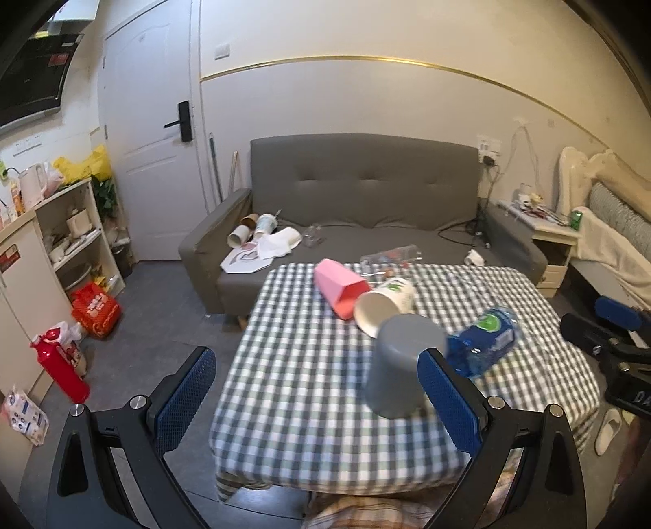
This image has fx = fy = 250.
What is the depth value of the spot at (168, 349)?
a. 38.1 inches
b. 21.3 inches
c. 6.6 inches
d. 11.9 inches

a. 38.1 inches

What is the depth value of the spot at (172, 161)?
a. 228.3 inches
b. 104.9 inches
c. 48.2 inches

c. 48.2 inches

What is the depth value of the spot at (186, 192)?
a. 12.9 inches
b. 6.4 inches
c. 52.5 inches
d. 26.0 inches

c. 52.5 inches

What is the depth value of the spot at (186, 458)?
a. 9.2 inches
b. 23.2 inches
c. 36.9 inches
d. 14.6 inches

b. 23.2 inches

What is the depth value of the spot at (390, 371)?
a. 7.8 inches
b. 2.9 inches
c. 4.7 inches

a. 7.8 inches

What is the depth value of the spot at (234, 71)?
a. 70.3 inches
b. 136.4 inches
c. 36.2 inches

c. 36.2 inches

